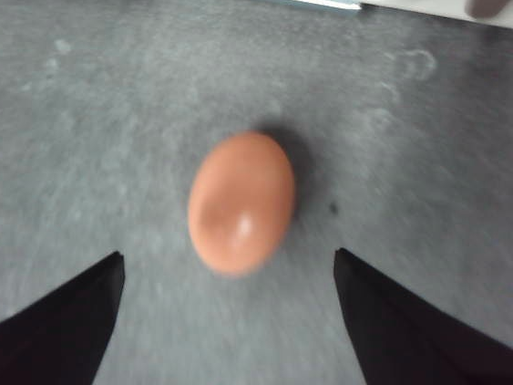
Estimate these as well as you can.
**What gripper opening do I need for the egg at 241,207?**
0.04 m

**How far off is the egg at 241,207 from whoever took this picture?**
0.16 m

